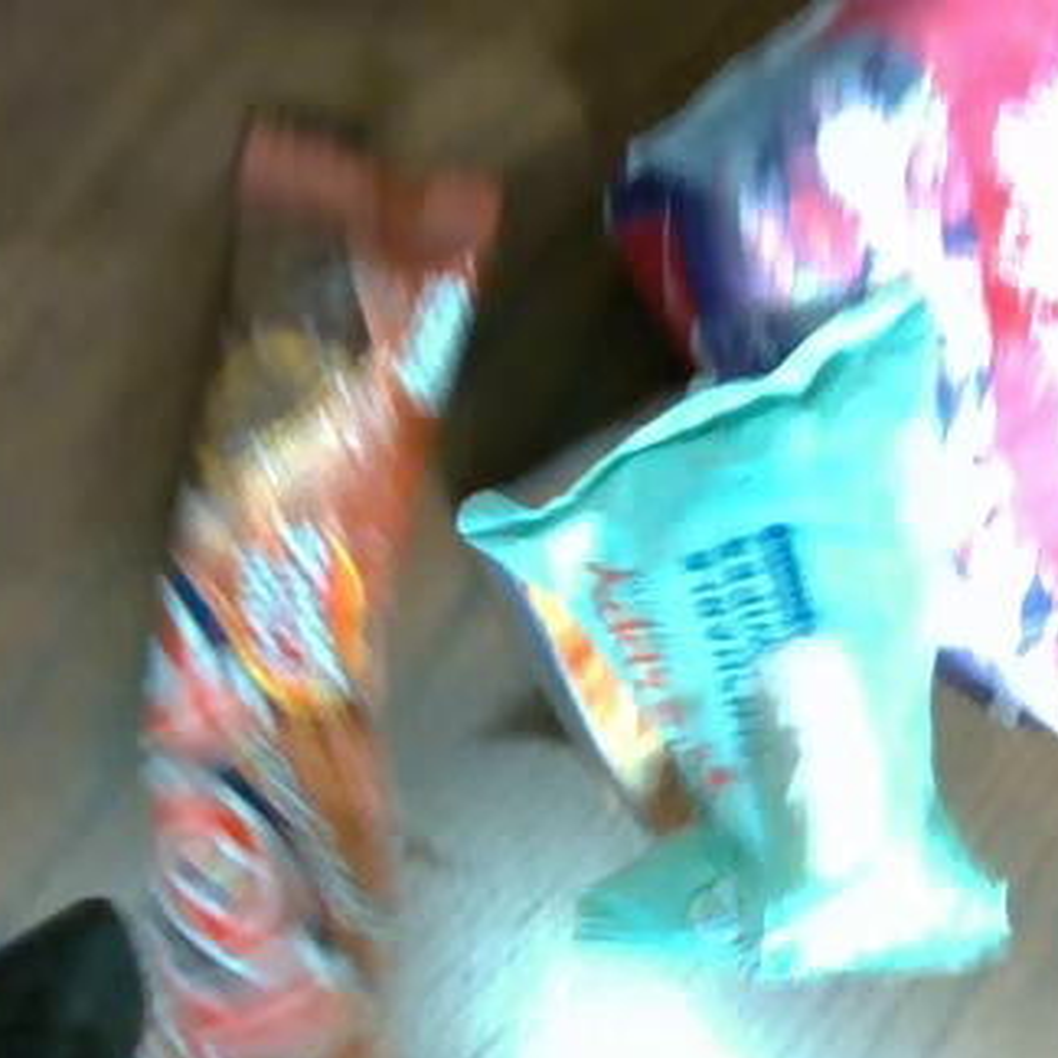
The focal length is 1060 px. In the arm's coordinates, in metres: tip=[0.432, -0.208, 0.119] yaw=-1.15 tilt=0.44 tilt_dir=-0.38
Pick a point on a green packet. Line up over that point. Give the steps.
Green packet: at (739, 550)
Where the gripper would land: (425, 679)
Gap right in the image: about 0.041 m
Gap up in the image: about 0.031 m
Image right, in the arm's axes = (cos(yaw), sin(yaw)) = (cos(-1.15), sin(-1.15)) = (0.408, -0.913)
Image up, in the arm's axes = (-sin(yaw), cos(yaw)) = (0.913, 0.408)
Move = gap right * image right + gap up * image up = 0.041 * (0.408, -0.913) + 0.031 * (0.913, 0.408) = (0.045, -0.025) m
Target = tip + move = (0.432, -0.208) + (0.045, -0.025) = (0.477, -0.233) m
Distance to move = sqrt(0.045^2 + (-0.025)^2) = 0.051 m
Lined up before moving (within 0.02 m)? 0.051 >= 0.02, so no
